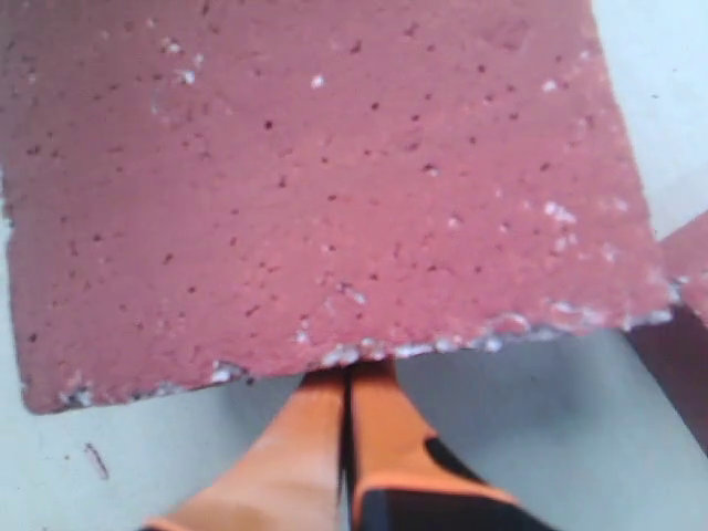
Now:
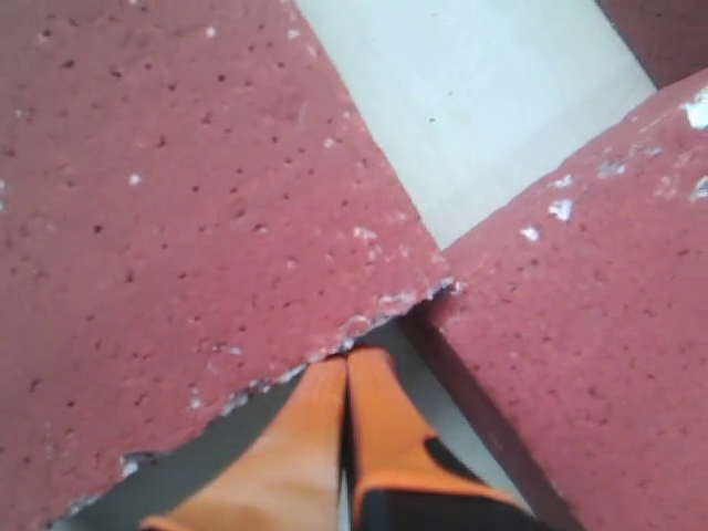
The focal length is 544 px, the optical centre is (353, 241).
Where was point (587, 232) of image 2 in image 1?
out of view
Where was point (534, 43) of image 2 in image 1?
out of view
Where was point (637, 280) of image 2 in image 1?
out of view
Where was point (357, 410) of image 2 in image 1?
on the gripper
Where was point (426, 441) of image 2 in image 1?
on the gripper
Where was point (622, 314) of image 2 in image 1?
out of view
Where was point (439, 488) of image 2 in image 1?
on the gripper
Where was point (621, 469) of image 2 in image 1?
out of view
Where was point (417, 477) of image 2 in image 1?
on the gripper
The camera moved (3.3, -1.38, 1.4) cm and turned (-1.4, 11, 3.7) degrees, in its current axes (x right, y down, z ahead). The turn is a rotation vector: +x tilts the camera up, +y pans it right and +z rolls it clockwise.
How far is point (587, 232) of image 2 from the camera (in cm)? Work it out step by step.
Same point in image 1: out of view, so can't triangulate
Depth ≈ 12.9 cm
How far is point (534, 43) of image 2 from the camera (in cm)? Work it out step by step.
Same point in image 1: out of view, so can't triangulate
Depth ≈ 18.2 cm
